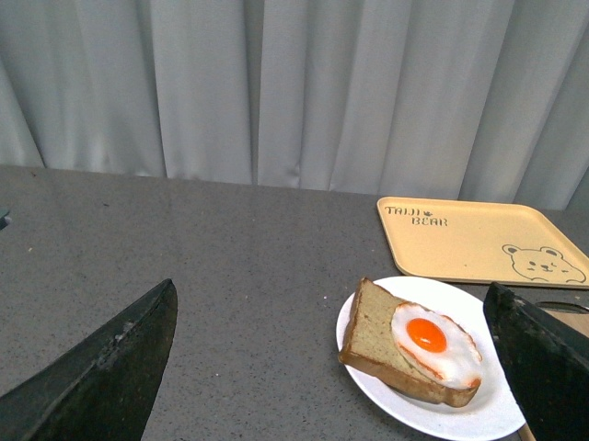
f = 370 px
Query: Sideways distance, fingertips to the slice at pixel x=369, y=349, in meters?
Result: 0.064 m right.
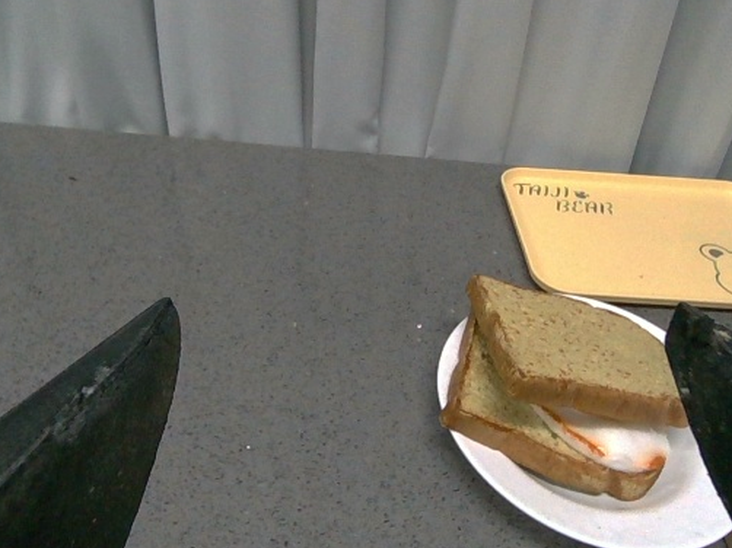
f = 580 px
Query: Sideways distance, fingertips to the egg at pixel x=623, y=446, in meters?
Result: 0.147 m right.
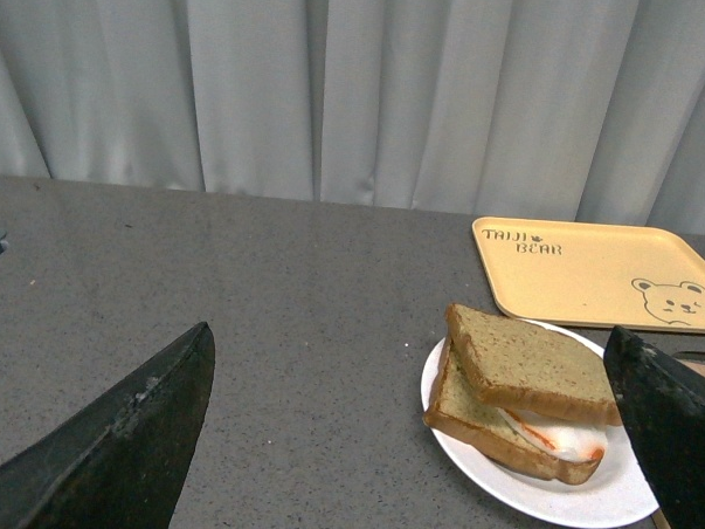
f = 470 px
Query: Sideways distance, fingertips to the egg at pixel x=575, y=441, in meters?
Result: 0.151 m right.
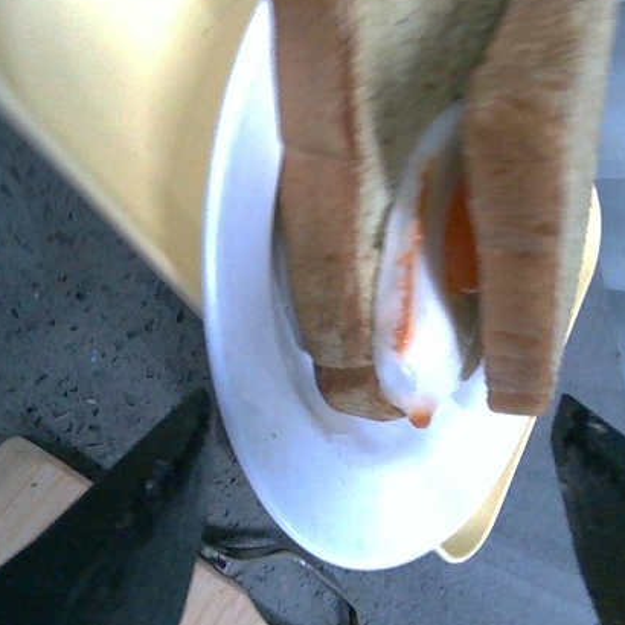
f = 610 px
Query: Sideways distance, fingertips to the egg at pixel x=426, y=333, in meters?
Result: 0.017 m right.
